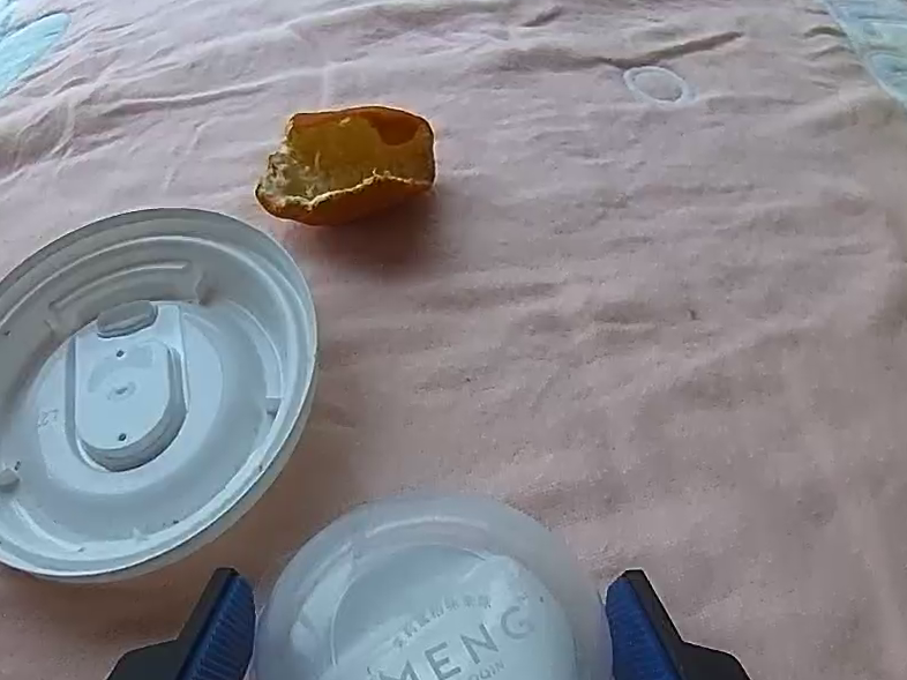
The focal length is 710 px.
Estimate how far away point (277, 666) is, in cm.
11.8
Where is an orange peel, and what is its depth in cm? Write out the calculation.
Position in the image: (349, 166)
Endpoints: (261, 175), (436, 156)
Size in pixels = √((436 - 261)² + (175 - 156)²) = 176 px
Actual size ≈ 4.7 cm
Distance from the camera = focal length × actual size / size in pixels = 710 × 4.7 / 176 = 19.0 cm
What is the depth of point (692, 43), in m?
0.24
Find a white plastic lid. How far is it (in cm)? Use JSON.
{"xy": [124, 397], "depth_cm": 15.4}
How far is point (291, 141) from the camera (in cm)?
18.5
